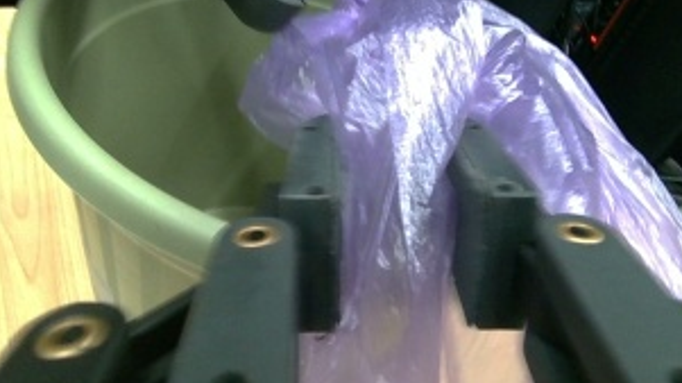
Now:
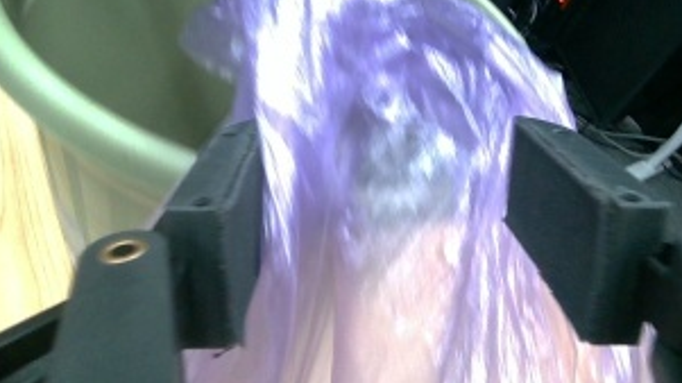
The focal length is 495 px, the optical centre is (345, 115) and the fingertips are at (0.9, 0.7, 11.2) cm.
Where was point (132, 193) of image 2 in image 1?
[164, 259]
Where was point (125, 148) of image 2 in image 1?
[155, 216]
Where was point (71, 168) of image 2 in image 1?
[102, 232]
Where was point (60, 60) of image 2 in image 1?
[96, 116]
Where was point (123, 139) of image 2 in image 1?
[153, 206]
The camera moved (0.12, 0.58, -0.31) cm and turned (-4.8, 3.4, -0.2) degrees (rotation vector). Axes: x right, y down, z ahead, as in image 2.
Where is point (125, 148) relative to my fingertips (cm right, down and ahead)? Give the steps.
In image 1: (155, 216)
Lens distortion: small
Corrected for the turn = (155, 216) rotated by (4.8, -3.4, 0.2) degrees = (123, 175)
Shift in y = 175 − 148 = 27 px
Pixels from centre = 175 − 115 = 60 px
Depth = (focal length × move down − pixels from centre × move ahead) ÷ shift = (495 × 0.58 − 60 × (-0.31)) ÷ 27 = (287.1 − (-18.6)) ÷ 27 = 305.7 ÷ 27 = 11.3 cm
Right of the camera = (x − centre x) × depth ÷ focal length = (125 − 345) × 11.3 ÷ 495 = -5.0 cm
Down from the camera = (y − centre y) × depth ÷ focal length = (148 − 115) × 11.3 ÷ 495 = 0.8 cm
From the fingertips = (right, down, depth) − fingertips = (-5.0, 0.8, 11.3) − (0.9, 0.7, 11.2) = (-5.9, 0.1, 0.1) cm
Between the fingers? no
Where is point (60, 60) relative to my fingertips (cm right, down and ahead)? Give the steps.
In image 1: (96, 116)
Lens distortion: small, but the shift is too small to rely on once the turn is undone
Depth by eye ≈ 21.1 cm
Right of the camera ≈ -12.3 cm
Down from the camera ≈ -2.4 cm
From the fingertips = (right, down, depth) − fingertips = (-12.3, -2.4, 21.1) − (0.9, 0.7, 11.2) = (-13.2, -3.1, 9.9) cm
Between the fingers? no
